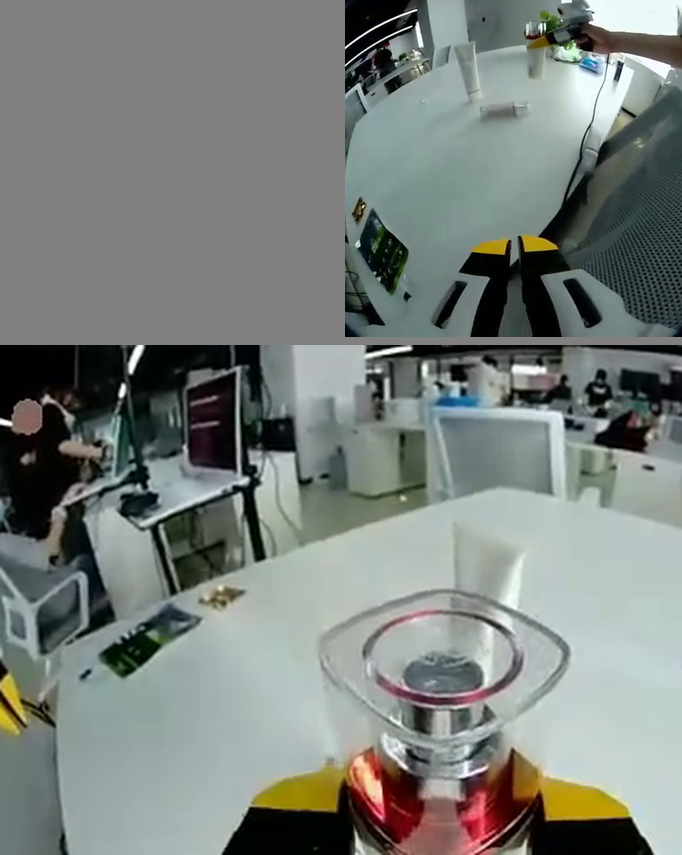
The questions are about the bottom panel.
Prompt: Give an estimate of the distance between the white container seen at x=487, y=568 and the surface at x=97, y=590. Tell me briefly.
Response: About 193.7 centimeters, straight-line.

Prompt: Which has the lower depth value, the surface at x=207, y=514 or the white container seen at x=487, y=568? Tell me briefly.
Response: Should be the white container seen at x=487, y=568.

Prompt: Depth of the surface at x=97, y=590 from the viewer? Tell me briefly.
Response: 169.6 centimeters from the camera.

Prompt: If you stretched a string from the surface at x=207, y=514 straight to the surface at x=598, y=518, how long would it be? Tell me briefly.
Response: Estimated: 273.4 centimeters.

